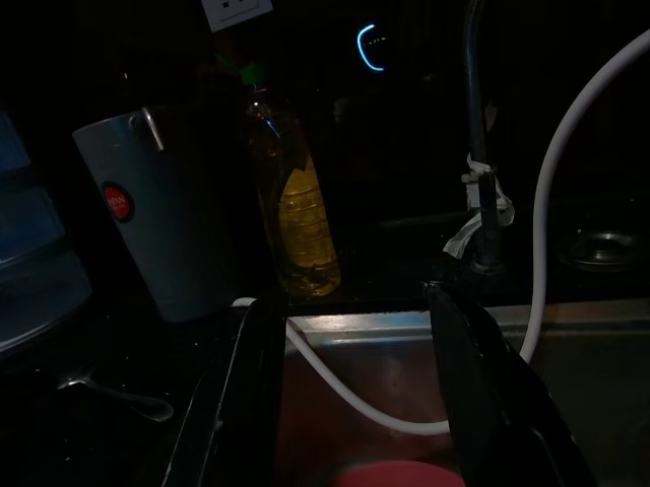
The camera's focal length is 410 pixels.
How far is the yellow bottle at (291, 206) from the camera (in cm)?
44.0
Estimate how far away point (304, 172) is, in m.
0.43
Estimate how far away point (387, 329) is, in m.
0.41
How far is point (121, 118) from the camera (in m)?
0.40
